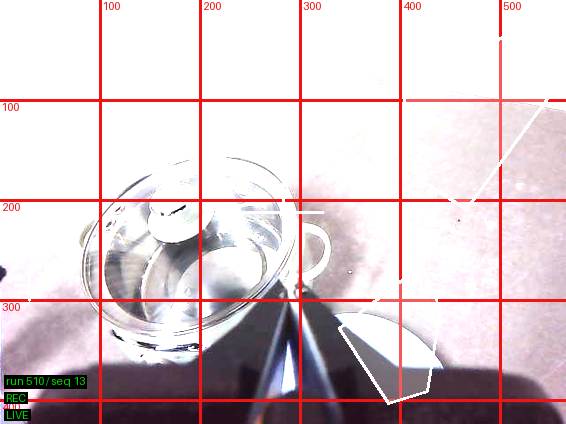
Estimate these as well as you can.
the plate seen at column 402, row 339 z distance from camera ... 17.4 in
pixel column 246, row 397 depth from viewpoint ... 2.5 in
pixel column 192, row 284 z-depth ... 20.8 in
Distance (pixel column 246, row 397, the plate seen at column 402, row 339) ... 16.4 in
